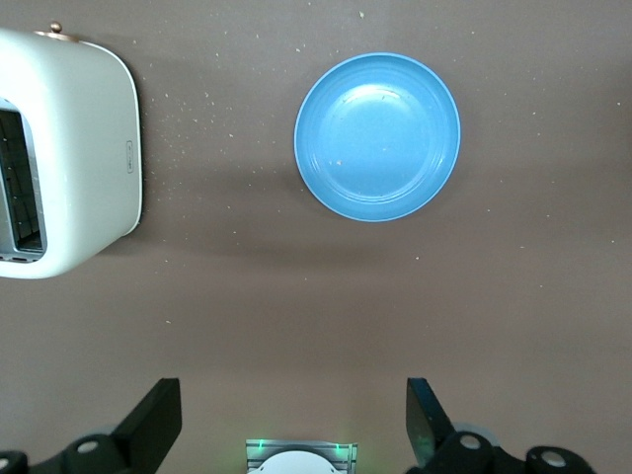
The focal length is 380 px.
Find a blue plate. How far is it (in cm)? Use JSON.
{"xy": [378, 128], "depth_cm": 46.9}
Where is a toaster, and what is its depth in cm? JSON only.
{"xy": [71, 180], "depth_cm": 34.4}
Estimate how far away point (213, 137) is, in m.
0.478
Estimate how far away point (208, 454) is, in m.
0.681
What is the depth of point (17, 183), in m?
0.350
